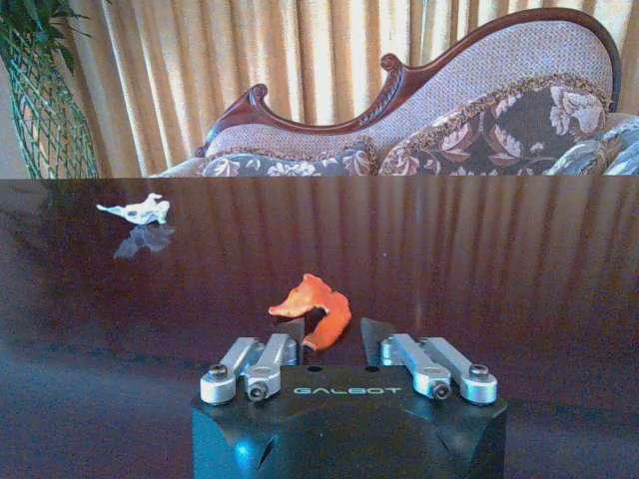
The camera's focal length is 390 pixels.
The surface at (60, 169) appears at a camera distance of 197.4 centimeters.
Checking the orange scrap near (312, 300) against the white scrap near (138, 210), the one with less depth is the orange scrap.
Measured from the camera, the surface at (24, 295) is 29.8 centimeters away.
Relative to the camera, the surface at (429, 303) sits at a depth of 24.9 centimeters.
